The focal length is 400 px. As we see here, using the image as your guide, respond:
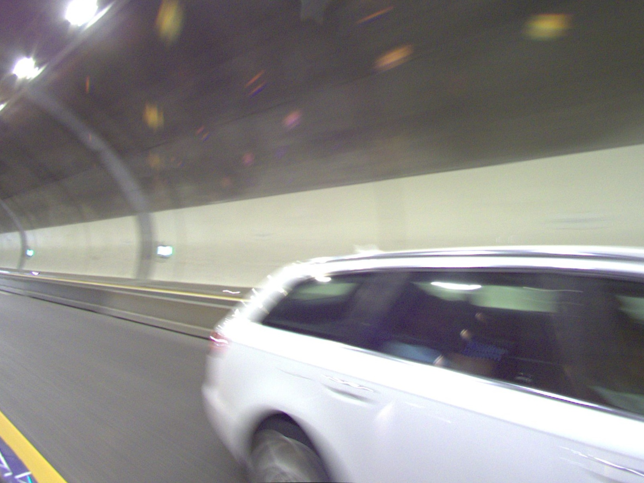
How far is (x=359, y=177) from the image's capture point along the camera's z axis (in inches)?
419

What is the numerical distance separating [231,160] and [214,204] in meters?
2.29

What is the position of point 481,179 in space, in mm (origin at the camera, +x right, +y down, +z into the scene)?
(3445, -1308, 8830)

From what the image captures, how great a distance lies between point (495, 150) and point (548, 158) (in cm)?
97

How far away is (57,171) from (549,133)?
882 inches

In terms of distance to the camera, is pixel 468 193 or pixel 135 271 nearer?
pixel 468 193

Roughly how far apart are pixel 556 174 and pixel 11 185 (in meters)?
31.0

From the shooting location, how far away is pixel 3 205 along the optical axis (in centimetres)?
3020

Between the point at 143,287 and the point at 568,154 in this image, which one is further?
the point at 143,287

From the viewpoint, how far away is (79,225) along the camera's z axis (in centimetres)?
2336

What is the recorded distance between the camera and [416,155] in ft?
31.1

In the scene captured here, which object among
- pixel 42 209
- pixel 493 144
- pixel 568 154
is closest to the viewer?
pixel 568 154

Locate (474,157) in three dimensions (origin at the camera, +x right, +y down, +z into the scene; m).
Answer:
(3.28, -1.76, 8.77)

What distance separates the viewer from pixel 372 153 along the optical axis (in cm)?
1017

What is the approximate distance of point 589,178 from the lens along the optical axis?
25.0 ft

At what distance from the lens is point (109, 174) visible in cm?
1824

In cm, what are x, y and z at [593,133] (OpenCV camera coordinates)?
(487, -189, 737)

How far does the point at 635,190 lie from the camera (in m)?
7.28

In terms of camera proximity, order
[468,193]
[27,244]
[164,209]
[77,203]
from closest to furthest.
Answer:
[468,193] → [164,209] → [77,203] → [27,244]

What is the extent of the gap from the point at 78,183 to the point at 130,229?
13.7ft

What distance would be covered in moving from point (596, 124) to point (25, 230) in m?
35.8

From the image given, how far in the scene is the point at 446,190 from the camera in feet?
30.6
